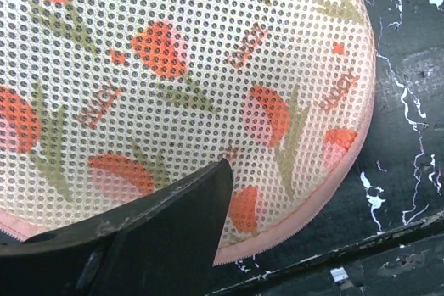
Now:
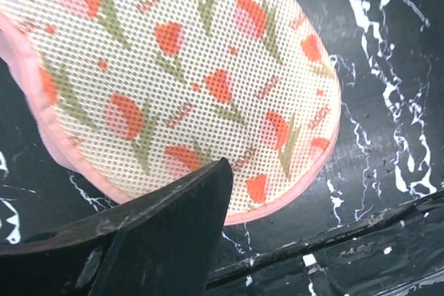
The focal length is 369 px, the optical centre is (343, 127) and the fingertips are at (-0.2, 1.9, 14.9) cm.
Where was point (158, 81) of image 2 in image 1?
[48, 52]
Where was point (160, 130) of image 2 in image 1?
[73, 132]
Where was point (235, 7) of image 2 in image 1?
out of view
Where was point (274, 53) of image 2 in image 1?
out of view
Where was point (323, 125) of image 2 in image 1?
[344, 106]
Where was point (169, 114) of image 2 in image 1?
[81, 105]
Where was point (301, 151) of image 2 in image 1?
[310, 151]
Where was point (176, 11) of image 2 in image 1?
out of view
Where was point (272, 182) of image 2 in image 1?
[265, 200]
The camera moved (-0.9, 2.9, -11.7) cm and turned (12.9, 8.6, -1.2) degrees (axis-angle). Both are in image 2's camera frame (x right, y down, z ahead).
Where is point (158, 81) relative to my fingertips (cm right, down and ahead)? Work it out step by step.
In image 1: (48, 52)
Lens distortion: small
Corrected for the turn = (48, 52) rotated by (-12.9, -8.6, 1.2) degrees = (-46, 124)
Disparity in x = -46 − 158 = -204 px
Pixels from centre = -46 − 343 = -389 px
Depth = (focal length × move right − pixels from centre × move ahead) / disparity = (369 × (-0.9) − (-389) × (-11.7)) / (-204) = (-332.1 − 4551.3) / (-204) = -4883.4 / (-204) = 23.9 cm
Right of the camera = (x − centre x) × depth / focal length = (158 − 343) × 23.9 / 369 = -12.0 cm
Down from the camera = (y − centre y) × depth / focal length = (81 − 127) × 23.9 / 369 = -3.0 cm
Offset = (right, down, depth) − fingertips = (-12.0, -3.0, 23.9) − (-0.2, 1.9, 14.9) = (-11.8, -4.9, 9.0) cm
If I closed now, would that point be between the fingertips? no
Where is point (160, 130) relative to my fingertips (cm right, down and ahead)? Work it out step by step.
In image 1: (73, 132)
Lens distortion: small
Corrected for the turn = (73, 132) rotated by (-12.9, -8.6, 1.2) degrees = (-35, 216)
Disparity in x = -35 − 160 = -195 px
Pixels from centre = -35 − 343 = -378 px
Depth = (focal length × move right − pixels from centre × move ahead) / disparity = (369 × (-0.9) − (-378) × (-11.7)) / (-195) = (-332.1 − 4422.6) / (-195) = -4754.7 / (-195) = 24.4 cm
Right of the camera = (x − centre x) × depth / focal length = (160 − 343) × 24.4 / 369 = -12.1 cm
Down from the camera = (y − centre y) × depth / focal length = (130 − 127) × 24.4 / 369 = 0.2 cm
Offset = (right, down, depth) − fingertips = (-12.1, 0.2, 24.4) − (-0.2, 1.9, 14.9) = (-11.9, -1.7, 9.5) cm
If I closed now, would that point be between the fingertips? no
